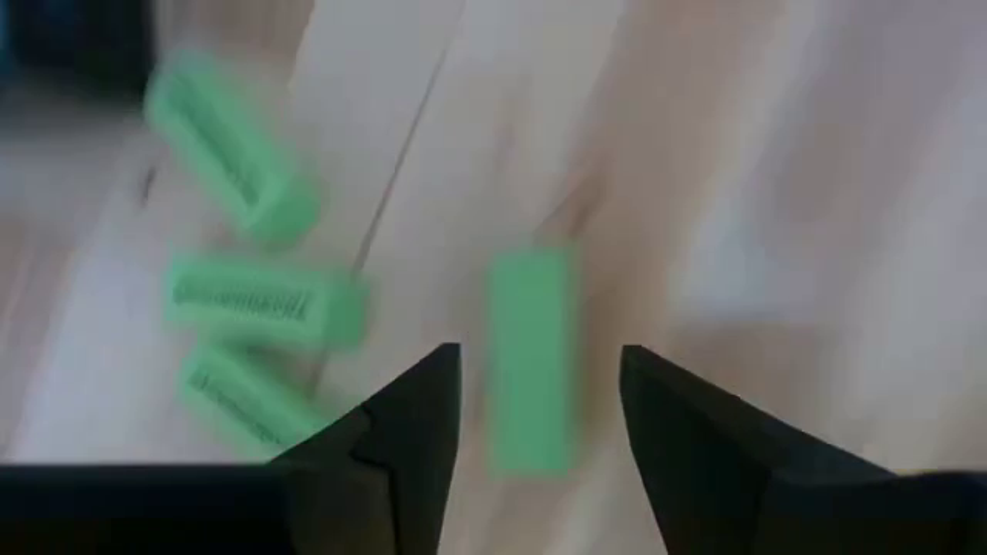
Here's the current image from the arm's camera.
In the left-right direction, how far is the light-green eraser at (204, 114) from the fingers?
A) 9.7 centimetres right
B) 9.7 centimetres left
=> B) 9.7 centimetres left
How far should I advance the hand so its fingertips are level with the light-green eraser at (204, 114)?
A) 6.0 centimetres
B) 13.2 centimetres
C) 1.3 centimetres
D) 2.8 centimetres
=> A) 6.0 centimetres
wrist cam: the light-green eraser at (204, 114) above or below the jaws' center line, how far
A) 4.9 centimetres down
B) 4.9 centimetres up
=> B) 4.9 centimetres up
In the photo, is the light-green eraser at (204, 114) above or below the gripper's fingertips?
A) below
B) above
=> B) above
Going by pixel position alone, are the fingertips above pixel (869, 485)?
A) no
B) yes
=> B) yes
